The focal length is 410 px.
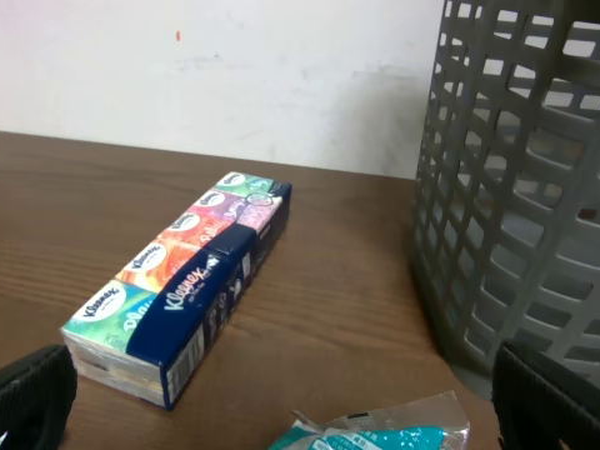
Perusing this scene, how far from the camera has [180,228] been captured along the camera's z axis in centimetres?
33.8

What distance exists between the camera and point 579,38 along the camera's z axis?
0.38 meters

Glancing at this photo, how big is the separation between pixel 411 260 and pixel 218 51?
0.38 metres

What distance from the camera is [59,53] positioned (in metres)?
0.55

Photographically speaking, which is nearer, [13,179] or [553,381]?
[553,381]

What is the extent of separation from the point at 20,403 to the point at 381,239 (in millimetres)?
427

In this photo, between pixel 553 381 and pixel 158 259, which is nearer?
pixel 553 381

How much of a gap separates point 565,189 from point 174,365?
228 mm

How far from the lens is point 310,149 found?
2.007ft

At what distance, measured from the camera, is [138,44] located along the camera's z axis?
21.47 inches

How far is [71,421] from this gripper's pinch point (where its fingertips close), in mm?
42

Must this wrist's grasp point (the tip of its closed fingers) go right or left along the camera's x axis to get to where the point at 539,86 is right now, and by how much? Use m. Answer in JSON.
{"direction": "right", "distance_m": 0.119}

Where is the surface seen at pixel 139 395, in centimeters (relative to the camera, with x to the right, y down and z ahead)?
(-10.4, 11.1, 25.4)

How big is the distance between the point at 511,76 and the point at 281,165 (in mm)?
421

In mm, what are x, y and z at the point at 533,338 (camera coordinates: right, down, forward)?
(140, 68, 255)

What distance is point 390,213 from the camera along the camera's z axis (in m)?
0.53

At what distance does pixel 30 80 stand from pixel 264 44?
359mm

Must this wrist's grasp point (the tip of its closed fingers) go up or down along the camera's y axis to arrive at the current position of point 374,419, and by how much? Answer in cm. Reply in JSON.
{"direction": "down", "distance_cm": 6.1}

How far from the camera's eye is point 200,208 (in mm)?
373

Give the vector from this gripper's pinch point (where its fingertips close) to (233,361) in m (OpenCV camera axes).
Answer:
(-0.041, 0.068, 0.203)

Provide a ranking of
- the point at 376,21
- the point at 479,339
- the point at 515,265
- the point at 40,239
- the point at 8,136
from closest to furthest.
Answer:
1. the point at 515,265
2. the point at 479,339
3. the point at 40,239
4. the point at 376,21
5. the point at 8,136

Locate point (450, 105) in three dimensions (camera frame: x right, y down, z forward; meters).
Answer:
(0.109, -0.087, 0.306)

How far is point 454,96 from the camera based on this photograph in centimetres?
29.8

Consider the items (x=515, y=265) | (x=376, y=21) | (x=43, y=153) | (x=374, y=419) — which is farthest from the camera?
(x=43, y=153)

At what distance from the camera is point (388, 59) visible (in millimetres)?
544

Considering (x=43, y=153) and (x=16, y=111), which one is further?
(x=16, y=111)

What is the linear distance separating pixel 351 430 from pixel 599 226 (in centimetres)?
14.9
